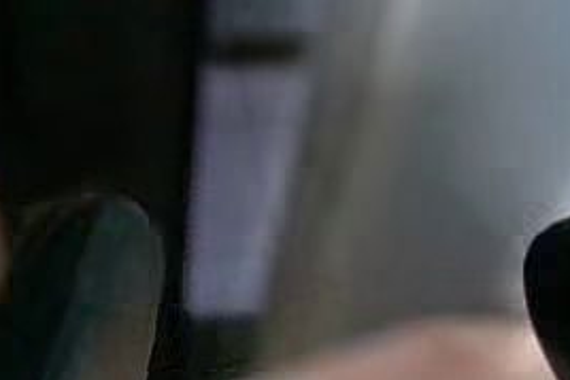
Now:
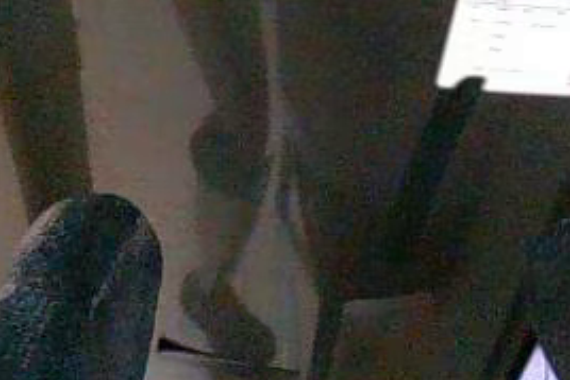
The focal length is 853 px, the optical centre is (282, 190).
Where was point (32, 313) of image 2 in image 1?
on the gripper
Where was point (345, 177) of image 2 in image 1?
out of view
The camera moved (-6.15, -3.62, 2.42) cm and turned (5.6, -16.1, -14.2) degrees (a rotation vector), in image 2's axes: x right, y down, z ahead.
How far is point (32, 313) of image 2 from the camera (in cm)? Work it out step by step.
In image 1: it moves with the camera, so can't triangulate
Depth by eye ≈ 7.2 cm
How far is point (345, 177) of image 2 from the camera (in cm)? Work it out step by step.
In image 1: out of view, so can't triangulate
Depth by eye ≈ 41.1 cm
